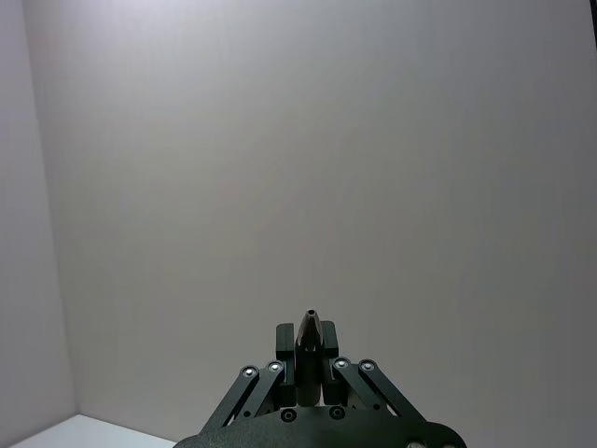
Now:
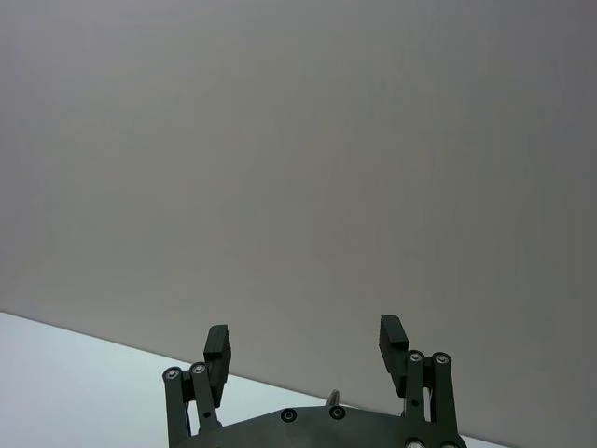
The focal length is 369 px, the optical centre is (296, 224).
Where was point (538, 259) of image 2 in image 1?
[560, 358]
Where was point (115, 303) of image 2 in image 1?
[192, 408]
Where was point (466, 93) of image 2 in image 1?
[469, 224]
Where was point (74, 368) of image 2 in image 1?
out of view
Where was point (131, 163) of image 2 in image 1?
[210, 286]
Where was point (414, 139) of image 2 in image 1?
[434, 260]
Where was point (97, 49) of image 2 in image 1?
[187, 203]
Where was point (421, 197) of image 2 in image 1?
[447, 306]
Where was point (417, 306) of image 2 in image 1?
[460, 405]
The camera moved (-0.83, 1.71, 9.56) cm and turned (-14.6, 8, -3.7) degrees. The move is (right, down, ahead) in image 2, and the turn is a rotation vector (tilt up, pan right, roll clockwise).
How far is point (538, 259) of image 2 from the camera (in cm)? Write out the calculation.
In image 1: (560, 358)
Lens distortion: small
Without the rotation = (560, 358) rotated by (14.6, -8, 3.7) degrees = (472, 265)
Shift in x = 472 − 538 = -66 px
Pixels from centre = 472 − 296 = 176 px
Depth = (focal length × move right − pixels from centre × move ahead) / shift = (369 × (-0.83) − 176 × 9.56) / (-66) = (-306.27 − 1682.56) / (-66) = -1988.83 / (-66) = 30.1 cm
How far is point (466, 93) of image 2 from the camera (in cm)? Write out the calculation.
In image 1: (469, 224)
Lens distortion: small
Without the rotation = (469, 224) rotated by (14.6, -8, 3.7) degrees = (416, 140)
Shift in x = 416 − 466 = -50 px
Pixels from centre = 416 − 296 = 120 px
Depth = (focal length × move right − pixels from centre × move ahead) / shift = (369 × (-0.83) − 120 × 9.56) / (-50) = (-306.27 − 1147.2) / (-50) = -1453.47 / (-50) = 29.1 cm
